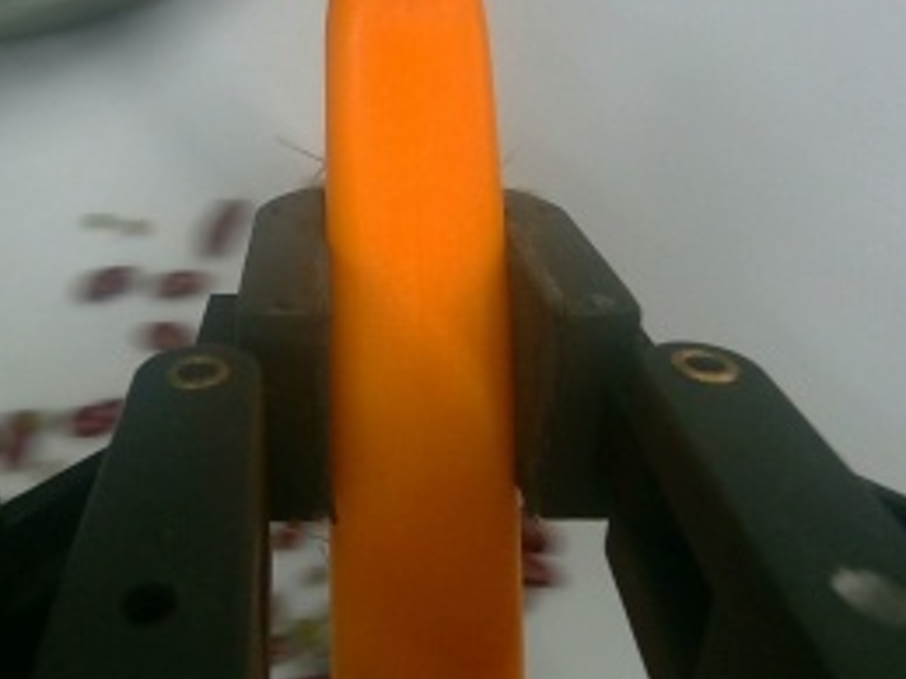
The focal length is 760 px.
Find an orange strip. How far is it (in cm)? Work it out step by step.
Position in the image: (425, 596)
Edge pixels: (335, 263), (502, 261)
Size in pixels = √((502 - 335)² + (263 - 261)²) = 167 px
Real size ≈ 2.0 cm
Distance = focal length × real size / size in pixels = 760 × 2.0 / 167 = 9.1 cm
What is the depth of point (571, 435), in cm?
8.1
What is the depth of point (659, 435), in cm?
6.8
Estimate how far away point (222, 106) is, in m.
0.226
